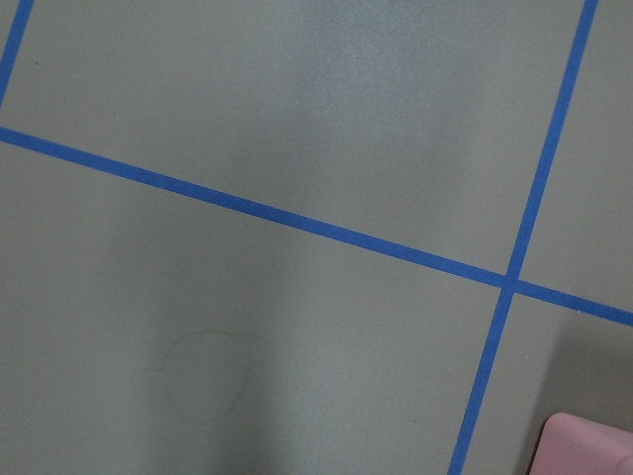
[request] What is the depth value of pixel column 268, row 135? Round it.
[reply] About 33 cm.
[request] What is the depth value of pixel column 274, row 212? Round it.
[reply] About 33 cm.
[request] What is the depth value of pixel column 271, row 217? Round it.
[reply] About 33 cm.
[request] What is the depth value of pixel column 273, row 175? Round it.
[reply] About 33 cm.
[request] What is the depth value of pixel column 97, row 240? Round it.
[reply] About 33 cm.
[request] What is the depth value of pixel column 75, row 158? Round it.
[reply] About 33 cm.
